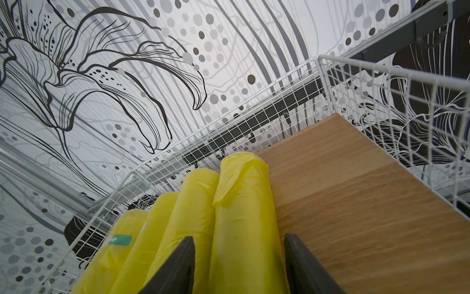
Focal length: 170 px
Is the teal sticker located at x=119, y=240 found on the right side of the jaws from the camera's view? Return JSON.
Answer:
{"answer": false}
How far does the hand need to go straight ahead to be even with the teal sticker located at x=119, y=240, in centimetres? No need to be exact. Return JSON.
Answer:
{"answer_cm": 5}
